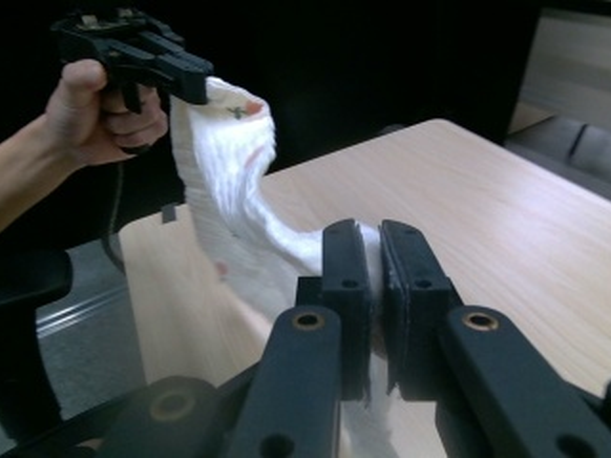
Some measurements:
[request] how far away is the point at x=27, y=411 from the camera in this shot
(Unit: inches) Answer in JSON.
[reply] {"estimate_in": 22.4}
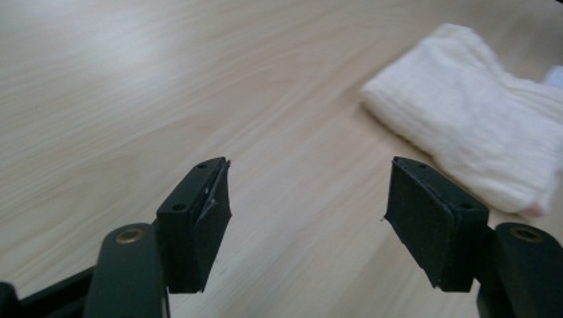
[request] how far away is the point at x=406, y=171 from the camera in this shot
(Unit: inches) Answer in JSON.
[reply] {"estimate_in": 3.5}
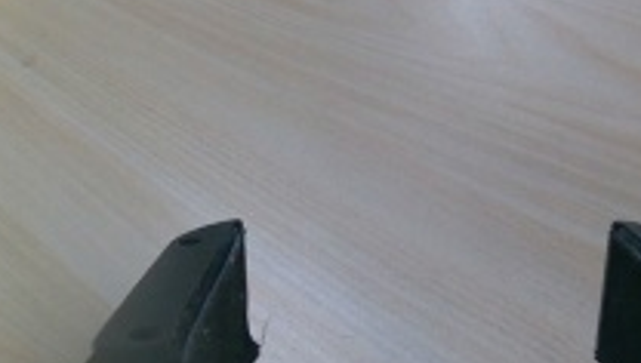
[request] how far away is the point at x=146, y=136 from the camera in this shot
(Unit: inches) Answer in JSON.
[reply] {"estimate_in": 8.2}
